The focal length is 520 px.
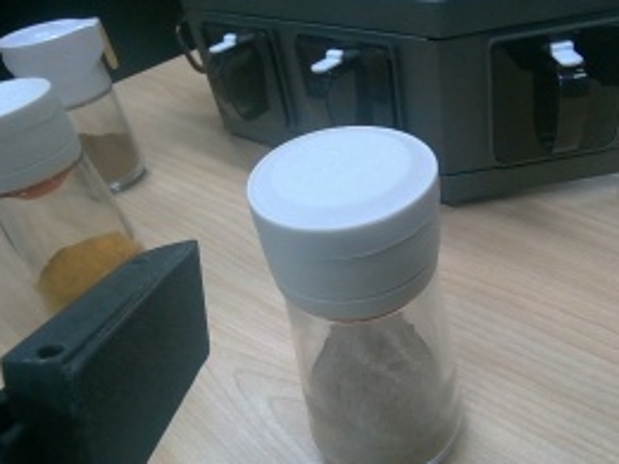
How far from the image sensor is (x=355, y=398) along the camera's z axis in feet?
0.62

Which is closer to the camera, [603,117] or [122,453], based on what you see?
[122,453]

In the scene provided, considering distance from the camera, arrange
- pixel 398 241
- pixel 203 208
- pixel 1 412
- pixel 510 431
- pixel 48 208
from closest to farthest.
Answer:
1. pixel 1 412
2. pixel 398 241
3. pixel 510 431
4. pixel 48 208
5. pixel 203 208

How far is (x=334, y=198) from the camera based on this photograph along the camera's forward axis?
15.1 centimetres

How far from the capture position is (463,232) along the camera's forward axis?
0.35 meters

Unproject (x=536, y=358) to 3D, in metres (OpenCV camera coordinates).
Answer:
(0.118, 0.066, 0.256)

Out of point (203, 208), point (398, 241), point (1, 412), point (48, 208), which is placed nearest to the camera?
point (1, 412)

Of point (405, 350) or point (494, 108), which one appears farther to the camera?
point (494, 108)

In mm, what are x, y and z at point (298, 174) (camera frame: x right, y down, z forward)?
(-3, -18, 163)

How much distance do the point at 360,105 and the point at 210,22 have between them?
169mm

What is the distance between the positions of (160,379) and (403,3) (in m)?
0.28

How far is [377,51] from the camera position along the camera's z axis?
327 millimetres

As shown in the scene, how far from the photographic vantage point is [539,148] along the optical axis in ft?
1.09

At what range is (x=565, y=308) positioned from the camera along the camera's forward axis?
0.907ft

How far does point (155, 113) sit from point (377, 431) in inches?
21.34

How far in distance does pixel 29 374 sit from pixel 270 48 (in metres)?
0.38

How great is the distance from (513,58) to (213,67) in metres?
0.25

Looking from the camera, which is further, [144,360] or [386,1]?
[386,1]

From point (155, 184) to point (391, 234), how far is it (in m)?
0.39

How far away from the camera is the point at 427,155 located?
159mm

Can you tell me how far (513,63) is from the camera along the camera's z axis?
11.69 inches

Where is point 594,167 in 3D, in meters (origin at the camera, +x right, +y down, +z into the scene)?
(0.199, -0.045, 0.339)

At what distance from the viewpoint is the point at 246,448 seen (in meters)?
0.26
